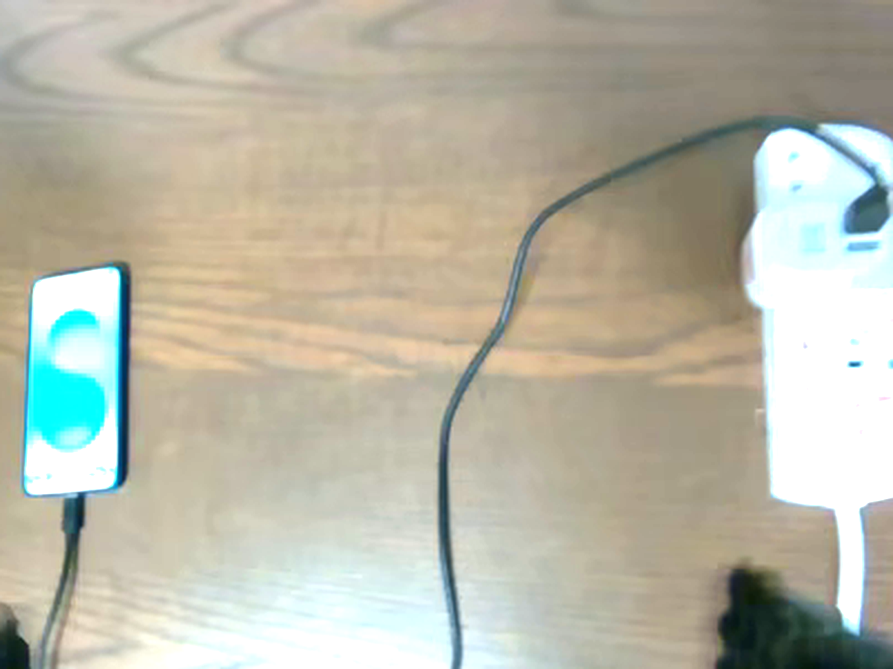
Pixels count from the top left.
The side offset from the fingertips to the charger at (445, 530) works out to 51mm to the right.
